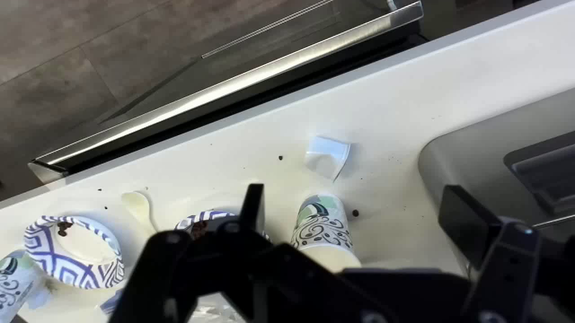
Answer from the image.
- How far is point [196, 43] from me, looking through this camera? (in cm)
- Roughly 116.6 cm.
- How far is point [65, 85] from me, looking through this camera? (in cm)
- Roughly 127.3 cm.
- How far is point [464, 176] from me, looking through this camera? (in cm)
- Roughly 31.0 cm.
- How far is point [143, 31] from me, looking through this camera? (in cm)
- Roughly 115.7 cm.
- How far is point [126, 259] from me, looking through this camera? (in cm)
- Roughly 51.4 cm.
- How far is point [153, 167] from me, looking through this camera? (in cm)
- Roughly 43.3 cm.
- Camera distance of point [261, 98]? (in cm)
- It's about 43.5 cm away.
